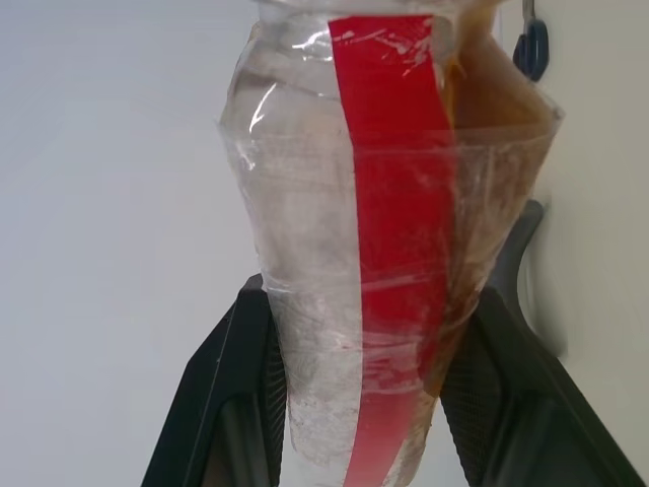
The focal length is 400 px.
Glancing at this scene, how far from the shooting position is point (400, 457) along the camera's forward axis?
0.285 ft

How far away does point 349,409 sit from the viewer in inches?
3.10

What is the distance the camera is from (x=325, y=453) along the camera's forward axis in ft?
0.308

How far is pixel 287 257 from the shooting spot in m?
0.064

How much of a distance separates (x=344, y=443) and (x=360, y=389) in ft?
0.072

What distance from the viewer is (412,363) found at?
0.067 meters

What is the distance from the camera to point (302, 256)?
0.063 m

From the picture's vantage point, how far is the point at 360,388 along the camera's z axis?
73mm

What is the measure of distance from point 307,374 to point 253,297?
0.064 feet

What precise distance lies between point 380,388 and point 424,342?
0.013m

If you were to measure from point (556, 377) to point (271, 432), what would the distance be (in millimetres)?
48

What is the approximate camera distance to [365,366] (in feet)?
0.229

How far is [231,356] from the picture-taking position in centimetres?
6.4

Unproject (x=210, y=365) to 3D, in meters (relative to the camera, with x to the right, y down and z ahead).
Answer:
(-0.018, 0.019, 0.064)

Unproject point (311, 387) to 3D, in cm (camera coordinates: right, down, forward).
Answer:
(-0.3, 2.8, 8.1)

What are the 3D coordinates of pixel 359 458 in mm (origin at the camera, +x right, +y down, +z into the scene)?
(8, 47, 88)
